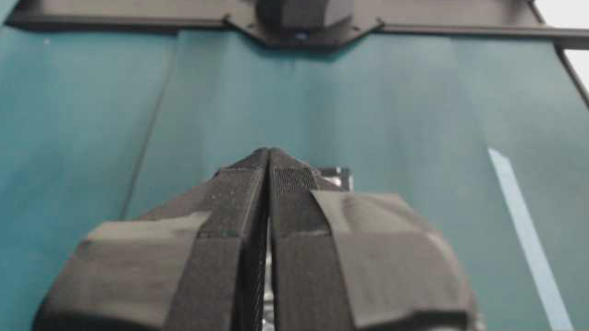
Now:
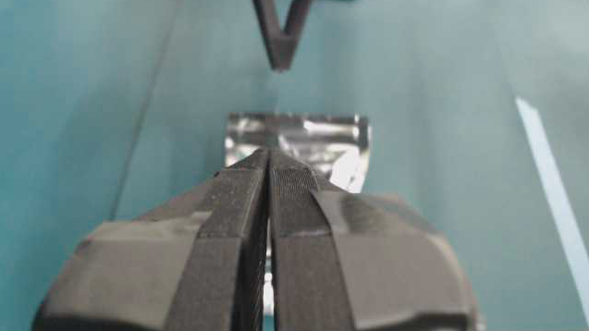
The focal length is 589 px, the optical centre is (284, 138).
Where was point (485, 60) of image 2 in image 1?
[459, 114]
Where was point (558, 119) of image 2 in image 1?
[528, 167]
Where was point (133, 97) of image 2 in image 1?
[128, 155]
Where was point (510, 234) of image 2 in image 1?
[486, 275]
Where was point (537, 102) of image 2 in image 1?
[508, 151]
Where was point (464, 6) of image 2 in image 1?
[438, 65]
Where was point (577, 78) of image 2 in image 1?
[545, 128]
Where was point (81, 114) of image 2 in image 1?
[78, 172]
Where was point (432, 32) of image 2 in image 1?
[408, 89]
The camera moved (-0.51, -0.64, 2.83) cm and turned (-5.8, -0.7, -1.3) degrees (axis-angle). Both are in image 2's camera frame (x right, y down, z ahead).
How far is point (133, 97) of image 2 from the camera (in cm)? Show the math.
In image 1: (128, 155)
Lens distortion: small
Corrected for the turn = (128, 155) rotated by (5.8, 0.7, 1.3) degrees = (136, 92)
Disparity in y = 92 − 97 = -5 px, too small to triangulate
Depth ≈ 48.5 cm
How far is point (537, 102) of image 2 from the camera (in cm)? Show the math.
In image 1: (508, 151)
Lens distortion: small
Corrected for the turn = (508, 151) rotated by (5.8, 0.7, 1.3) degrees = (517, 96)
Disparity in x = 517 − 537 = -20 px
Pixels from centre = 517 − 284 = 233 px
Depth = (focal length × move right − pixels from centre × move ahead) ÷ disparity = (589 × (-0.51) − 233 × 2.83) ÷ (-20) = (-300.39 − 659.39) ÷ (-20) = -959.78 ÷ (-20) = 48.0 cm
